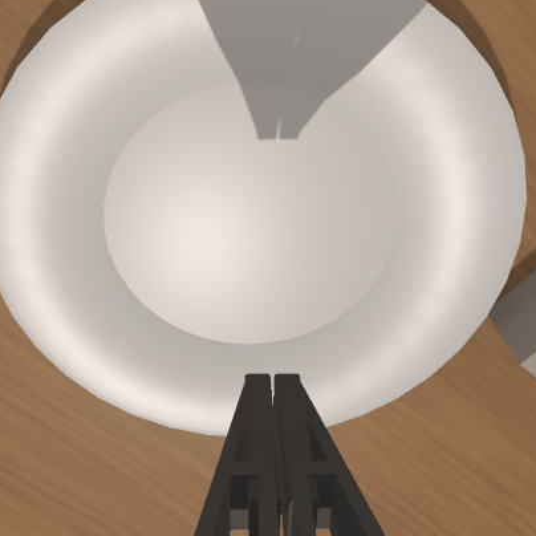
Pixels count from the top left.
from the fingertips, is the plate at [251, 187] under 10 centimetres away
yes
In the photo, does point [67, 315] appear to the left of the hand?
yes
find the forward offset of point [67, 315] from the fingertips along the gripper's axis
7.3 centimetres forward.
